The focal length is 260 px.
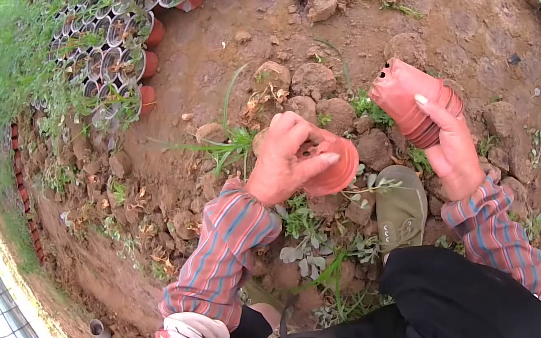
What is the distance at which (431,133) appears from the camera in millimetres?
274

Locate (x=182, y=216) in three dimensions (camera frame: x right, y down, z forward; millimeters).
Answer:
(-212, 107, 583)

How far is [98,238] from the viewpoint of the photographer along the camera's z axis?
878 millimetres

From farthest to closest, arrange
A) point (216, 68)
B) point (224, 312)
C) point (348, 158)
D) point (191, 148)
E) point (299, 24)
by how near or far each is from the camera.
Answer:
point (191, 148) > point (216, 68) > point (299, 24) > point (348, 158) > point (224, 312)

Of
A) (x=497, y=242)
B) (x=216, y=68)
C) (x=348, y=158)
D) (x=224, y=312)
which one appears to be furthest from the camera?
(x=216, y=68)

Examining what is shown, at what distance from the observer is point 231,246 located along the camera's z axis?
0.977 ft

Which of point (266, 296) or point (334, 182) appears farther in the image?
point (266, 296)

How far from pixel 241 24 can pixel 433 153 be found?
440mm

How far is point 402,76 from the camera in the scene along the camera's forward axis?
0.908 ft

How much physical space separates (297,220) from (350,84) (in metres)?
0.279

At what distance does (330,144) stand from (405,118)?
107 mm

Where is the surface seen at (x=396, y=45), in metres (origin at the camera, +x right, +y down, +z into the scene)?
(0.200, -0.216, 0.360)

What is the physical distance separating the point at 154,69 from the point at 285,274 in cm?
59.3

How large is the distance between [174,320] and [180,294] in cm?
3.9

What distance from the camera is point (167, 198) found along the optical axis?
23.97 inches

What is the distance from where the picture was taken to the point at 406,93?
27.3cm

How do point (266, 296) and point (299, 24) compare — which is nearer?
point (299, 24)

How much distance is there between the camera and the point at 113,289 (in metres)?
0.983

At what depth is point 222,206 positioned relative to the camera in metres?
0.293

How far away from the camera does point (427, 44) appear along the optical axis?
0.376m

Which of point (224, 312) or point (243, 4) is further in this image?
point (243, 4)

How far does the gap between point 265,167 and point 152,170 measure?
0.478 metres

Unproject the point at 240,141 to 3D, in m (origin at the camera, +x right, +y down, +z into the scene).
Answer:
(-0.055, -0.049, 0.457)
